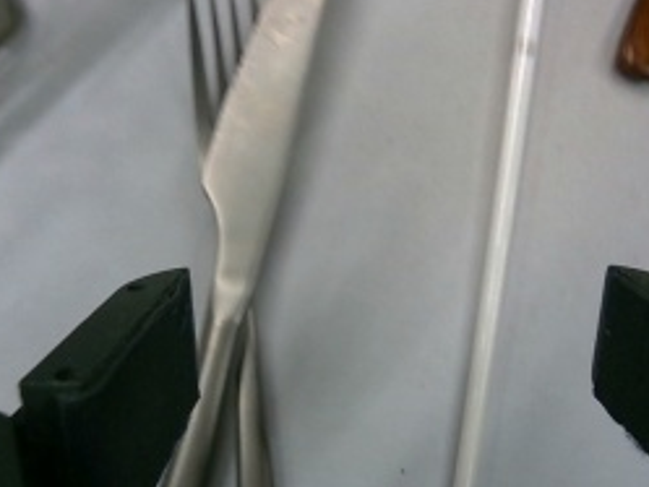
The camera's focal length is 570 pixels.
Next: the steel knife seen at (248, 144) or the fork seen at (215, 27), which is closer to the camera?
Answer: the steel knife
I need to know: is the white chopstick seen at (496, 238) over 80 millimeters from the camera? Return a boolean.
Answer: true
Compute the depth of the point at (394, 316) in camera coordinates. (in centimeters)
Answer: 16.3 centimeters
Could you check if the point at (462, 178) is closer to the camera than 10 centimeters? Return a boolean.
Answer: false
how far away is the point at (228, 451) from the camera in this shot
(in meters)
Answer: 0.156 meters
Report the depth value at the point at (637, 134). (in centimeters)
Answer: 17.2 centimeters
